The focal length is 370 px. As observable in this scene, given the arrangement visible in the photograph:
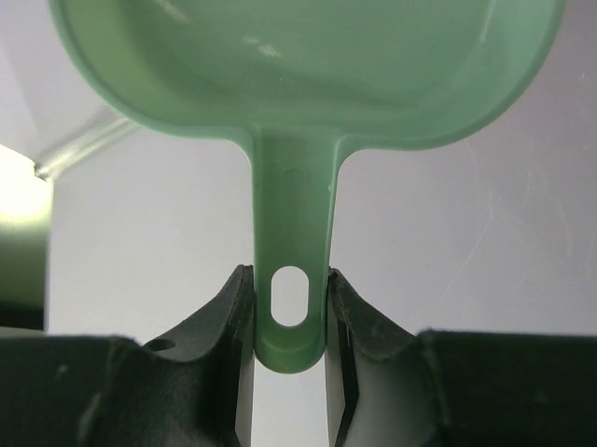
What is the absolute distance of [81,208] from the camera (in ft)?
1.97

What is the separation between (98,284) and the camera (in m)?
0.54

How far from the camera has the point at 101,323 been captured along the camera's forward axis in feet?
1.71

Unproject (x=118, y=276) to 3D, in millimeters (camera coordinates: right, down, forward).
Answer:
(-262, 73, 525)

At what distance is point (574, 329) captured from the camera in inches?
12.34

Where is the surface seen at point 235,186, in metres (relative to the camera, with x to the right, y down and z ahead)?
(-0.085, -0.052, 0.490)

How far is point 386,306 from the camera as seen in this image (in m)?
0.38

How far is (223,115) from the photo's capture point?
10.9 centimetres

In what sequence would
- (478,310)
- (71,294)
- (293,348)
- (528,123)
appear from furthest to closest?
(71,294)
(528,123)
(478,310)
(293,348)

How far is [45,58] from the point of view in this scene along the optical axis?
0.49 m

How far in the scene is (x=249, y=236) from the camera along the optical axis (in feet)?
1.52

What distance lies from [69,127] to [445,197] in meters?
0.58

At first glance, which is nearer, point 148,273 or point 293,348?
point 293,348

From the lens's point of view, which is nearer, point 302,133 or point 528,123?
point 302,133

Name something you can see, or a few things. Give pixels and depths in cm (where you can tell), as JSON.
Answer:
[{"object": "pan", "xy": [308, 56], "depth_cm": 10.7}, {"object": "handle", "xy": [291, 280]}]

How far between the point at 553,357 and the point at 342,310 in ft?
0.20

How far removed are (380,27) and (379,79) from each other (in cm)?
1.4

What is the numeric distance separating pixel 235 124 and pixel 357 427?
7.9cm
